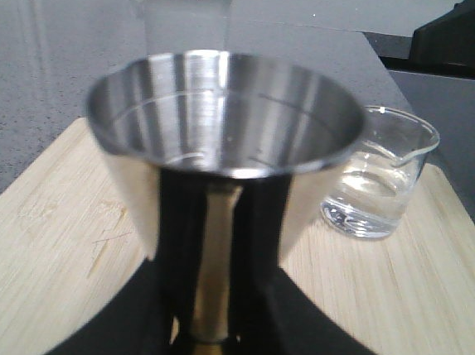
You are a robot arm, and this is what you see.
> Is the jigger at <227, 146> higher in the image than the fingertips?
Yes.
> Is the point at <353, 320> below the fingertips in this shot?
Yes.
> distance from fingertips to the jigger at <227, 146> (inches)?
1.7 inches.
